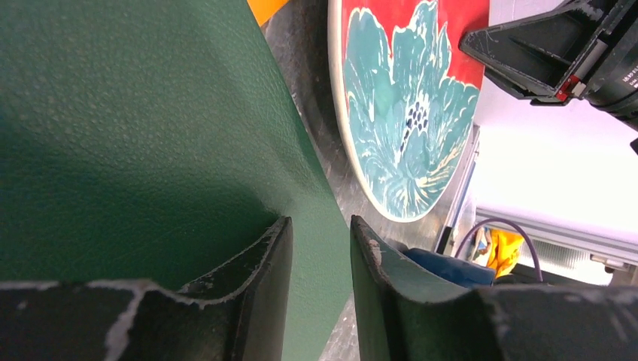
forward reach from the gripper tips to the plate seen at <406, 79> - 10.4 cm
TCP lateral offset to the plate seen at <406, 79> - right 5.6 cm
